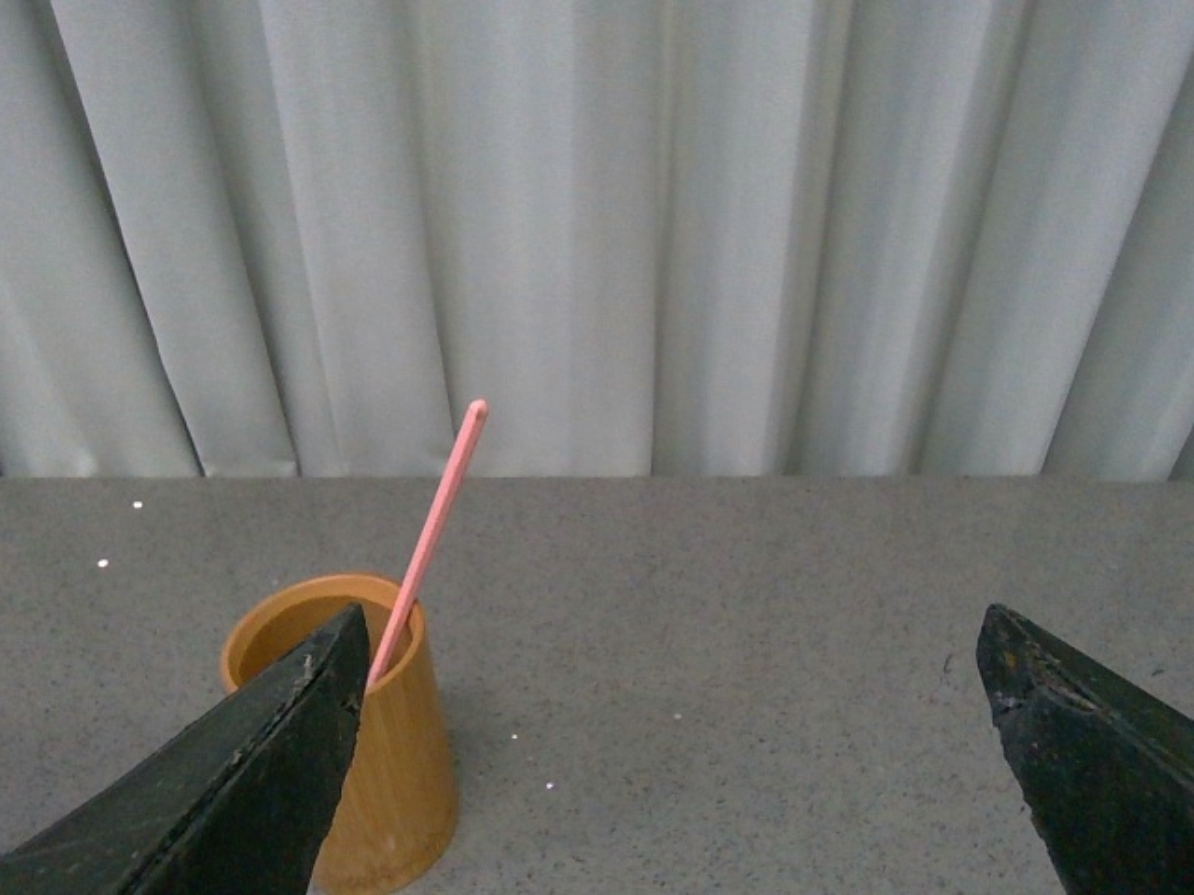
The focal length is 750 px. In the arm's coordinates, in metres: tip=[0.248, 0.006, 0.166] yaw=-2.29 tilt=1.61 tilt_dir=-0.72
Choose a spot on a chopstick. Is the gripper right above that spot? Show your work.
Chopstick: pixel (431, 537)
Where the gripper would land: below the picture
Offset right in the picture ≈ -0.082 m
Offset up in the picture ≈ 0.180 m
Picture right, in the arm's axes = (cos(yaw), sin(yaw)) = (cos(-2.29), sin(-2.29)) = (-0.659, -0.752)
Picture up, in the arm's axes = (-sin(yaw), cos(yaw)) = (0.752, -0.659)
Move = offset right × picture right + offset up × picture up = -0.082 × (-0.659, -0.752) + 0.180 × (0.752, -0.659) = (0.189, -0.057) m
New position = tip + move = (0.248, 0.006) + (0.189, -0.057) = (0.437, -0.051) m
Distance to move = √(0.189² + (-0.057)²) = 0.197 m
Lined up (within 0.02 m)? 0.197 ≥ 0.02, so no
